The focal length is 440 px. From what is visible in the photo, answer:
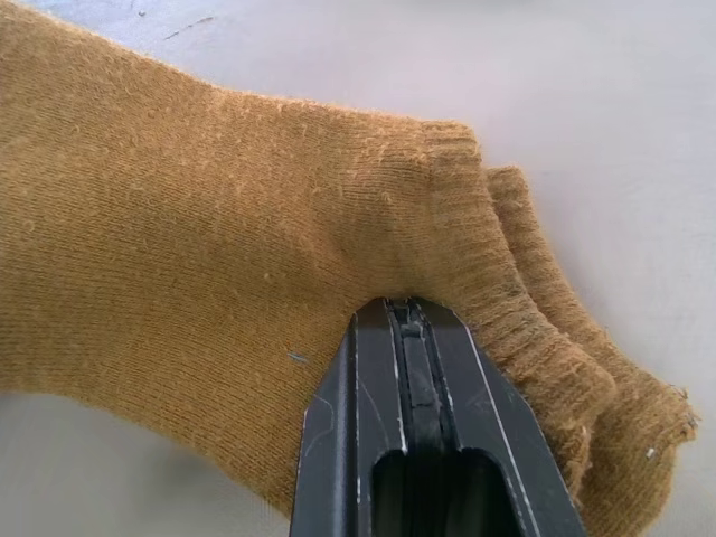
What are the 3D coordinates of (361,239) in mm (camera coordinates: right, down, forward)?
(2, -6, 92)

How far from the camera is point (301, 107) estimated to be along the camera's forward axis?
105 millimetres

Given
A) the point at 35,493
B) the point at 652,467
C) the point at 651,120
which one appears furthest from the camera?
the point at 651,120

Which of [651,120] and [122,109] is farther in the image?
[651,120]

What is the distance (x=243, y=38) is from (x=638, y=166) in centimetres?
13.3

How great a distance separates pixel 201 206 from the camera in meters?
0.093

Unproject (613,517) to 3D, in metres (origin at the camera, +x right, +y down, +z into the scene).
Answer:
(0.043, 0.041, 0.072)

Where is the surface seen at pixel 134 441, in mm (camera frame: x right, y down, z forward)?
(-48, 38, 96)

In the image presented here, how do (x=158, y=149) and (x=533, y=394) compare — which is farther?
(x=158, y=149)

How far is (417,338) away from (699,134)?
0.367ft

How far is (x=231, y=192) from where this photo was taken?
0.095m

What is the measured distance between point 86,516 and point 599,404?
0.101 meters

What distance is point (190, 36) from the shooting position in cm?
15.6

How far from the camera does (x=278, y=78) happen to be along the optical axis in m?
0.144

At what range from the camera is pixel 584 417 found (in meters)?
0.072

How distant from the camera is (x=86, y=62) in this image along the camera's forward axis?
4.13 inches

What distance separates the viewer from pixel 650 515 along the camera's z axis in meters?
0.071

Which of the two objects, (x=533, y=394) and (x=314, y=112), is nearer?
(x=533, y=394)

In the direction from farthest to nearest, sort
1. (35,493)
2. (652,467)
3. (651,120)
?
(651,120) > (35,493) > (652,467)

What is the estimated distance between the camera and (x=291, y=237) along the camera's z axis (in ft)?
0.303

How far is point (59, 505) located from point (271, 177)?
0.268 ft

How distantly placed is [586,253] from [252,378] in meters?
0.085
